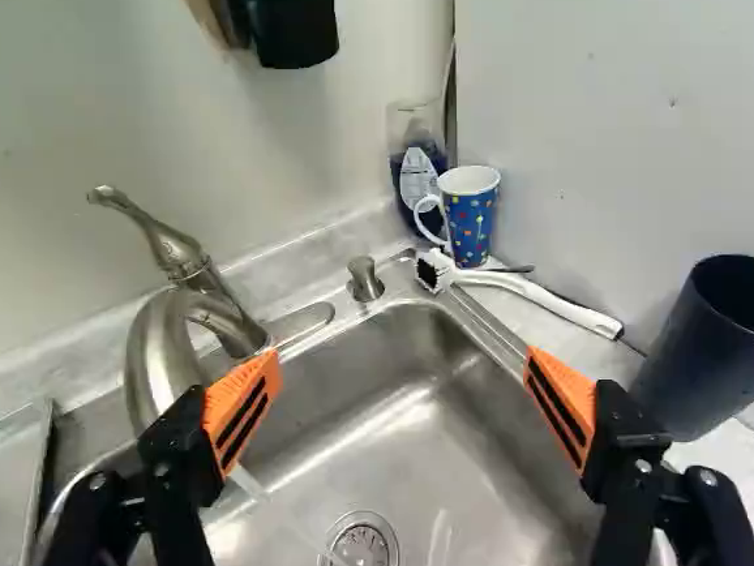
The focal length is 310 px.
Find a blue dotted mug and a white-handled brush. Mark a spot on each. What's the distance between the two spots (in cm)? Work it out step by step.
Blue dotted mug: pixel (472, 221), depth: about 45.0 cm
White-handled brush: pixel (543, 303), depth: about 43.0 cm
Gap across the image: about 15.0 cm
Depth gap = 45.0 - 43.0 = 2.0 cm
Distance = sqrt(gap across the image^2 + depth gap^2) = sqrt(15.0^2 + 2.0^2) = 15.1 cm
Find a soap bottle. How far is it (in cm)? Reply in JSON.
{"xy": [416, 175], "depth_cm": 47.8}
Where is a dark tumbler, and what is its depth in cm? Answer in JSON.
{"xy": [720, 351], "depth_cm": 21.1}
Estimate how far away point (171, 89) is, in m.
0.343
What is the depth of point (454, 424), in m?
0.533
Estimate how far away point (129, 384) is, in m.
0.195
